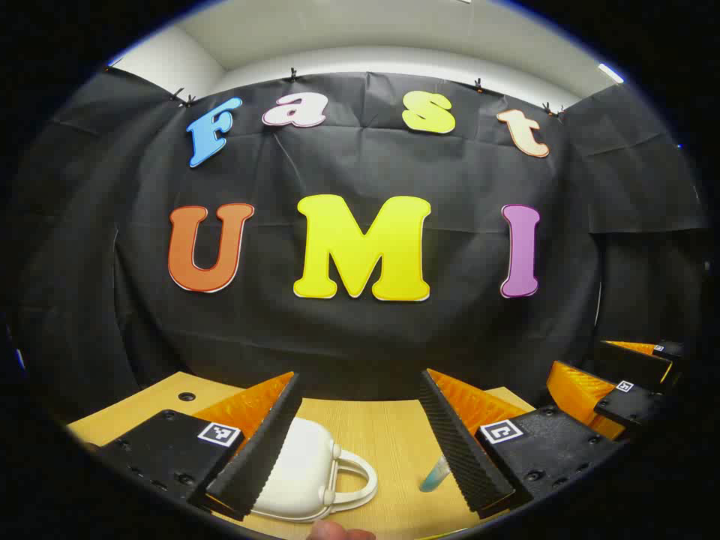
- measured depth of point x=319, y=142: 55.7 cm.
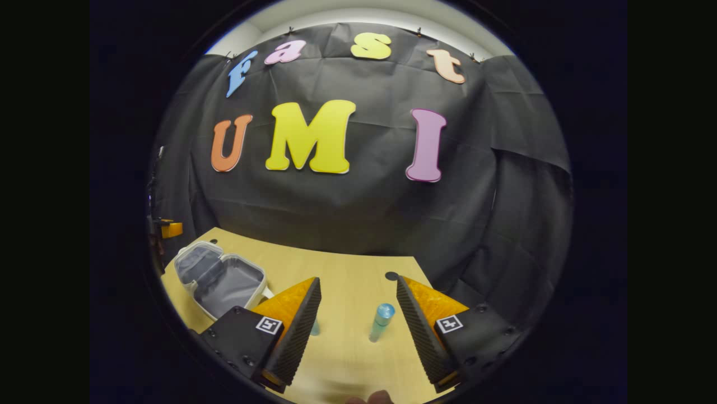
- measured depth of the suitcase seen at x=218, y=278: 45.9 cm.
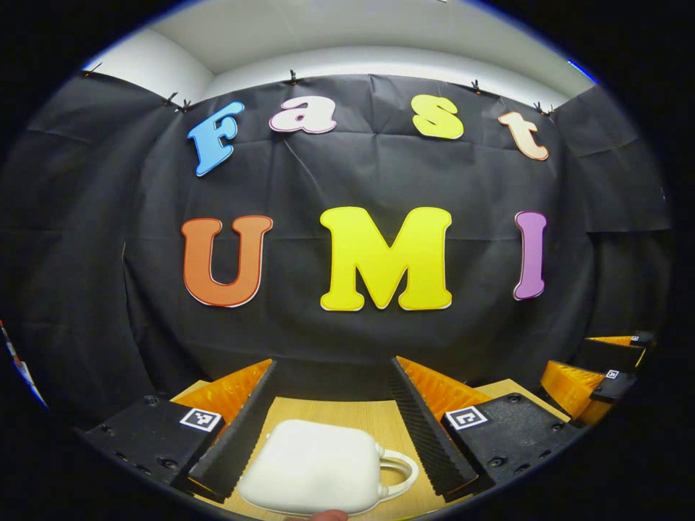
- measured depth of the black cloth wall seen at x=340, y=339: 54.8 cm.
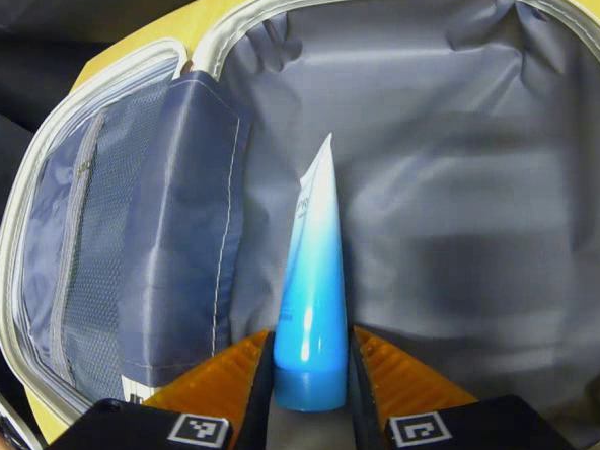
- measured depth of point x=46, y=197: 21.6 cm.
